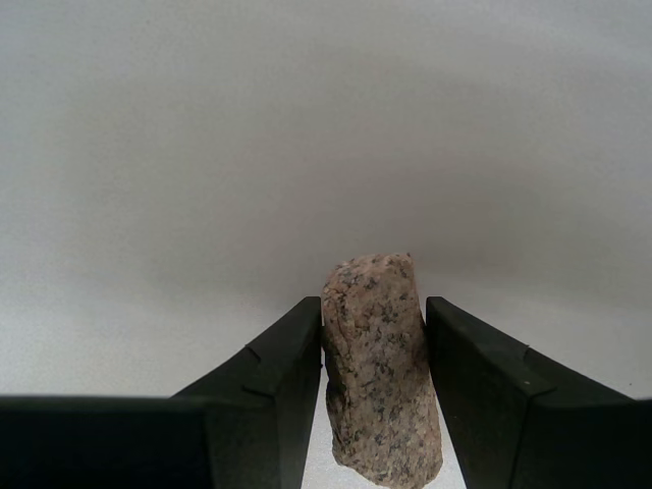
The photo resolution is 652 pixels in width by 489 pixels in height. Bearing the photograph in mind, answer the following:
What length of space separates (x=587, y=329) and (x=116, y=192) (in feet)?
0.509

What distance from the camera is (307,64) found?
0.399ft

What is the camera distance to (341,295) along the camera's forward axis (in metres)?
0.091

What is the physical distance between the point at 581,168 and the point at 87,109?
0.506 feet

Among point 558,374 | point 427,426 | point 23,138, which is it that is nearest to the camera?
point 558,374

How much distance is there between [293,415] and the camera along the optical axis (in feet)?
0.231

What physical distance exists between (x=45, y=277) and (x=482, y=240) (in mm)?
136

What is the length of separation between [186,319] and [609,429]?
0.111m

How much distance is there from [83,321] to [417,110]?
0.122m

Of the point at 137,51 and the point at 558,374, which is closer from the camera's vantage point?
the point at 558,374

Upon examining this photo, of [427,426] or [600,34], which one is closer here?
[427,426]

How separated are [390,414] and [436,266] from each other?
50 mm

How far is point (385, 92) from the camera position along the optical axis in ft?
0.403

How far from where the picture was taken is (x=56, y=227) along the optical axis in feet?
0.397

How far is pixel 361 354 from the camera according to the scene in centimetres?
9.1

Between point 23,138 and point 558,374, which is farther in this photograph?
point 23,138

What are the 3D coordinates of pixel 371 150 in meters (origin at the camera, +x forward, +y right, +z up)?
(0.124, 0.011, 0.031)

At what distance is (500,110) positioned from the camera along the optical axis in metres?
0.125

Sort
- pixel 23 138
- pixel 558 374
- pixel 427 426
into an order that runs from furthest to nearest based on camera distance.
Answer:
1. pixel 23 138
2. pixel 427 426
3. pixel 558 374

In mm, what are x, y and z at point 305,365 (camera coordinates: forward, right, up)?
(78, -6, -22)

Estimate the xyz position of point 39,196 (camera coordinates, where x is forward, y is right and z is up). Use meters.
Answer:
(0.120, -0.090, 0.016)

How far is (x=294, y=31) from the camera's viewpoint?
121 mm

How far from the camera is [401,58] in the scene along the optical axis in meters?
0.123
